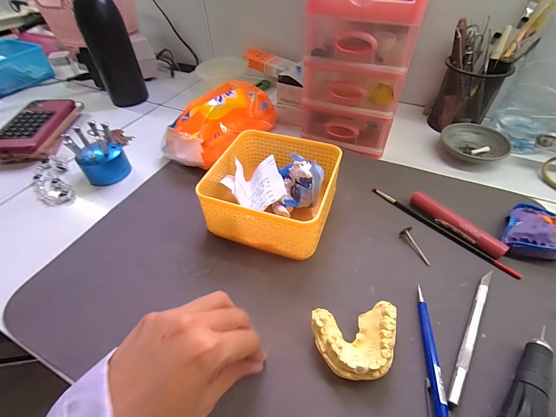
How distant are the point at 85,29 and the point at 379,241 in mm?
559

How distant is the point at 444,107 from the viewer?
0.455 meters

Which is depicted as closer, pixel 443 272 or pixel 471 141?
pixel 443 272

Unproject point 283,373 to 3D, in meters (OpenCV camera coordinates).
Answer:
(0.004, 0.132, 0.229)

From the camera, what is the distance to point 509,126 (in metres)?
0.428

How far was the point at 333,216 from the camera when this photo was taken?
0.341 m

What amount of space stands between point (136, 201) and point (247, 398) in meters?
0.271

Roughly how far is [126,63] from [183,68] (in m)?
0.219

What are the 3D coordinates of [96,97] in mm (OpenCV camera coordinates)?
(-409, -250, 641)

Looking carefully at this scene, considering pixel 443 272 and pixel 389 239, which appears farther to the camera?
pixel 389 239

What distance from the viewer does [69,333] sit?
261 millimetres

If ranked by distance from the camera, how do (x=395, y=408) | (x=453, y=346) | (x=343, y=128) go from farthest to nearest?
(x=343, y=128) → (x=453, y=346) → (x=395, y=408)

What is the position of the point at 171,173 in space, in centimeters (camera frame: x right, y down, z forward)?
(-15.3, -5.0, 40.9)

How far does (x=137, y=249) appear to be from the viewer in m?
0.324

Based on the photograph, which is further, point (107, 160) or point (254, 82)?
point (254, 82)

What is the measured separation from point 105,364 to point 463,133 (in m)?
0.509

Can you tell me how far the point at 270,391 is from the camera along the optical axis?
0.723 feet

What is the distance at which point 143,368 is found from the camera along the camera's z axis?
16.1 centimetres

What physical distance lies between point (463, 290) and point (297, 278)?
0.522 ft

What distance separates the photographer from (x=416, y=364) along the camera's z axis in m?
0.232

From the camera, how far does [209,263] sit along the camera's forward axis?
30.7cm

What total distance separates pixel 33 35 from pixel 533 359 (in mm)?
1037

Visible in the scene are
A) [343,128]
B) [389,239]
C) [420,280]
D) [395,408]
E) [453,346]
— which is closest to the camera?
[395,408]
